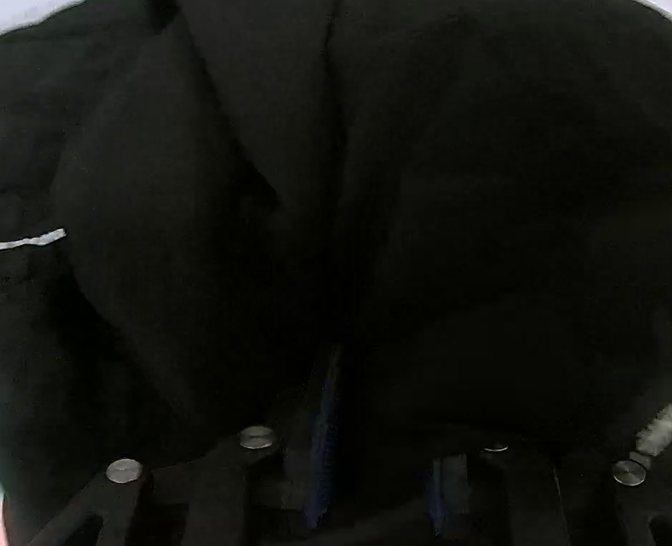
### Can you tell how far the spot at (374, 100) is from the camera? Use centimeters. Just the number.
11.5

### Estimate the distance from the camera to the spot at (580, 256). Use centimeters. Just the number.
9.9

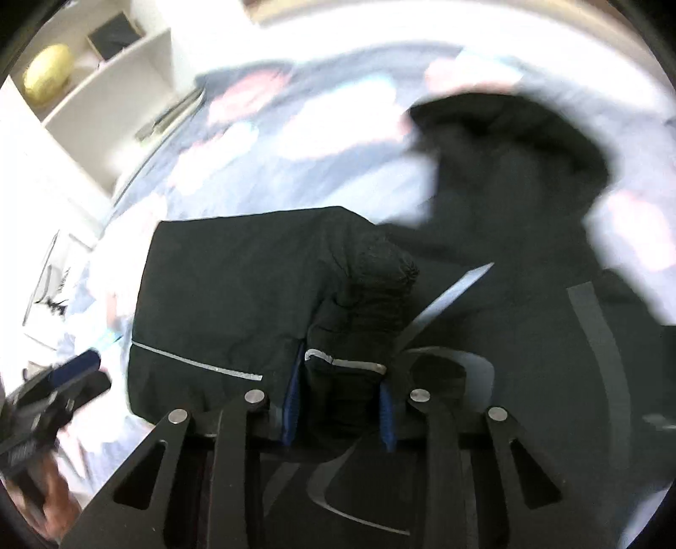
### Can you tell how far the spot at (176, 151) is from the camera? Use centimeters. Just the number.
68.0

### Estimate the distance from the camera to the spot at (167, 135). Use centimeters. Just the number.
71.1

